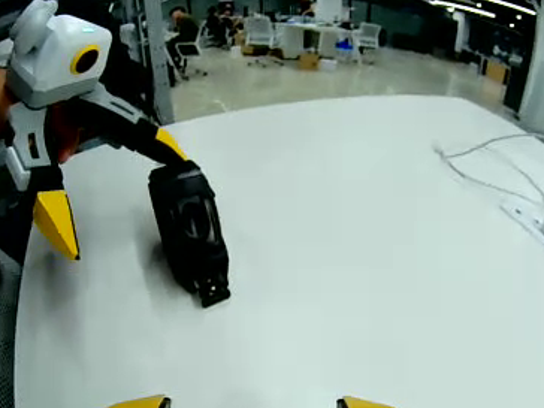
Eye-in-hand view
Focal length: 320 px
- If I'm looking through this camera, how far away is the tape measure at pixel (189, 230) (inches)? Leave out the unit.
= 9
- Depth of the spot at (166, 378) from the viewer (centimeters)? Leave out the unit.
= 17
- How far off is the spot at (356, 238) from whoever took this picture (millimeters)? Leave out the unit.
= 276
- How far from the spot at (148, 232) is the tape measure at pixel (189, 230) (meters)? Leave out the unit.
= 0.08
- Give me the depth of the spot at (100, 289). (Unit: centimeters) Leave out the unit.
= 23
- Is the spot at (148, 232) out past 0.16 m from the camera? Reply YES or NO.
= YES
